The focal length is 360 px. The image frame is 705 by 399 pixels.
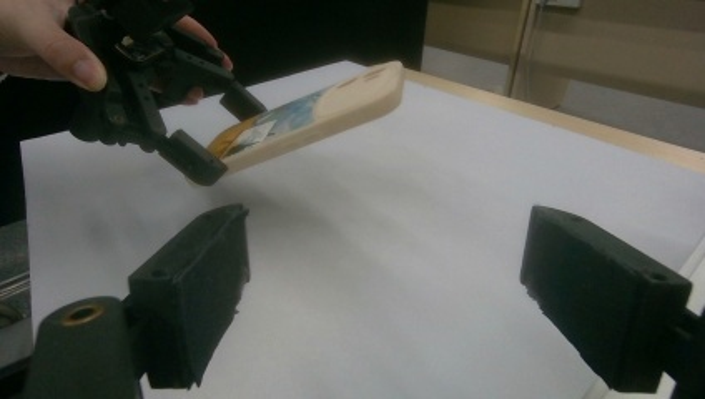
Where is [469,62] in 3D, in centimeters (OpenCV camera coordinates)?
(69.9, -81.8, 214.5)

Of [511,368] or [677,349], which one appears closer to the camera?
[677,349]

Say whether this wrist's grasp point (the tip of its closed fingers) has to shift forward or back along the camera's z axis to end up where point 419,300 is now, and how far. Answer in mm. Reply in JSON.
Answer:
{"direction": "forward", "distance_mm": 115}

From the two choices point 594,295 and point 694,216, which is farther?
point 694,216

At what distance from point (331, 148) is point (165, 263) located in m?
0.340

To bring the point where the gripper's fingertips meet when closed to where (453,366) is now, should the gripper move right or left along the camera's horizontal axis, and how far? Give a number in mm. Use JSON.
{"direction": "right", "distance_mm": 44}

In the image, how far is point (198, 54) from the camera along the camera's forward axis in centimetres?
29.0

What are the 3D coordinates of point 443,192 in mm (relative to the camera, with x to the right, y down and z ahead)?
(82, -7, 326)

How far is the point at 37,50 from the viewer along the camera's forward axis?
207mm

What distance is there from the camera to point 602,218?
0.287 meters

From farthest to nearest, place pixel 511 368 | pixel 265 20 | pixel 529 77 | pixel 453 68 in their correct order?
pixel 453 68, pixel 529 77, pixel 265 20, pixel 511 368

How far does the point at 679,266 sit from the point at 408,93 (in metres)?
0.370

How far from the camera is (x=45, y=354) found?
0.051 metres

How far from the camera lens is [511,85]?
1725 millimetres

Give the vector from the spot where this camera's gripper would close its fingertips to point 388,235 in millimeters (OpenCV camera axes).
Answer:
(19, 21, 167)

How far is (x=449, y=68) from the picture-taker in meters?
2.277

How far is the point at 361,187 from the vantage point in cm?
33.6

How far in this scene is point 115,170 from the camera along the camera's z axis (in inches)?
14.73

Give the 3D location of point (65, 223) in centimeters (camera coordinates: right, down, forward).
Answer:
(-24.3, 2.0, 30.4)

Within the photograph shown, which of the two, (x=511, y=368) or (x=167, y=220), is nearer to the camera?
(x=511, y=368)

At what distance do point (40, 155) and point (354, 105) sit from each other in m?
0.402

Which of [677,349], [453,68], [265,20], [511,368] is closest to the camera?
[677,349]

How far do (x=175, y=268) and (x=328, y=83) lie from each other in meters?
0.539

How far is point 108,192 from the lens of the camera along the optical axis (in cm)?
34.2

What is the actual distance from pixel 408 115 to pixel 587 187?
0.724 feet

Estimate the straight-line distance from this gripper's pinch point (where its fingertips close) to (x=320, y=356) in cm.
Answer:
12.0

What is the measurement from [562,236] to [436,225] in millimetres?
204
